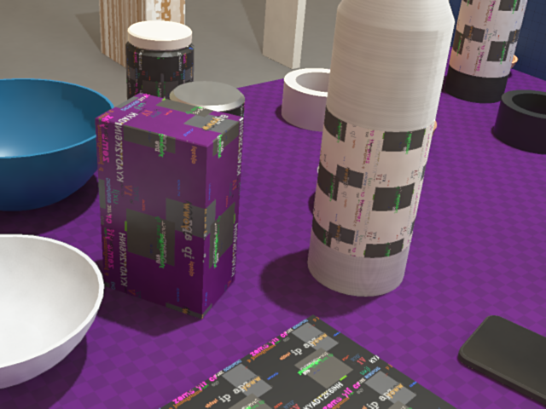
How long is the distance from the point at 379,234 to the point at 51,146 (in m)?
0.390

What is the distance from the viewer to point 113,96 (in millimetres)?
3282

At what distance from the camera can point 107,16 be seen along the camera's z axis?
11.912 feet

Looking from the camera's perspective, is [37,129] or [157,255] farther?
[37,129]

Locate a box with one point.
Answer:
(169, 201)

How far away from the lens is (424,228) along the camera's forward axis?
28.48 inches

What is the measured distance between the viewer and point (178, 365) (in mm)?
526

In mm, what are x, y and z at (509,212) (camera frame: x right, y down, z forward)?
(253, 9, 766)

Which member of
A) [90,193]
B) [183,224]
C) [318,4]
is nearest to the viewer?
[183,224]

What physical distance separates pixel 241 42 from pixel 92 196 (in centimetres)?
353.2

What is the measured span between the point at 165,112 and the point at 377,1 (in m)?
0.176

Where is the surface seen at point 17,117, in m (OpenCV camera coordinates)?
(-0.278, -0.095, 0.778)

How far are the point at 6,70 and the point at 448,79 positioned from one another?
2902 millimetres

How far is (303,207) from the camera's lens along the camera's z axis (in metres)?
0.743

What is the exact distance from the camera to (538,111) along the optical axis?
96.7 centimetres

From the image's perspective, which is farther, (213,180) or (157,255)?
(157,255)

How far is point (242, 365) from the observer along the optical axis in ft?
1.697

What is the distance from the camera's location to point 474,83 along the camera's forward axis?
103.4 centimetres
